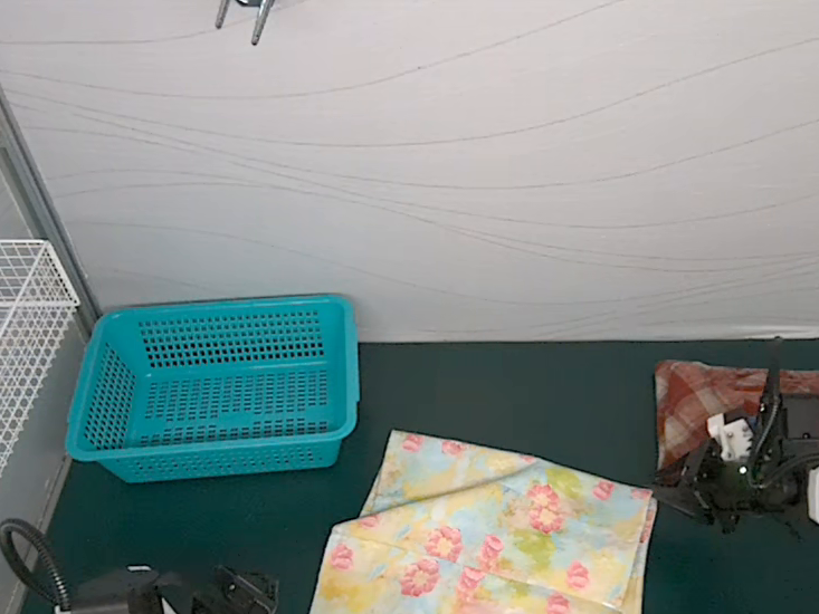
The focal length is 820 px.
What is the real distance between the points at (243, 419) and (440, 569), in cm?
37.9
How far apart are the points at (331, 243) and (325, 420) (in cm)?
24.5
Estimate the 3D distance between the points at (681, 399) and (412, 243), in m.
0.424
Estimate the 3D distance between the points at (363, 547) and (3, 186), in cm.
63.6
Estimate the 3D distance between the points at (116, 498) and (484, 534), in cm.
48.5
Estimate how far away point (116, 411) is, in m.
1.107
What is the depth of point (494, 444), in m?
1.092
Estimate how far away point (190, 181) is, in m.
1.049
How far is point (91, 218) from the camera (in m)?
1.089
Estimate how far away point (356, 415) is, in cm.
102.2
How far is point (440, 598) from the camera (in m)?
0.959
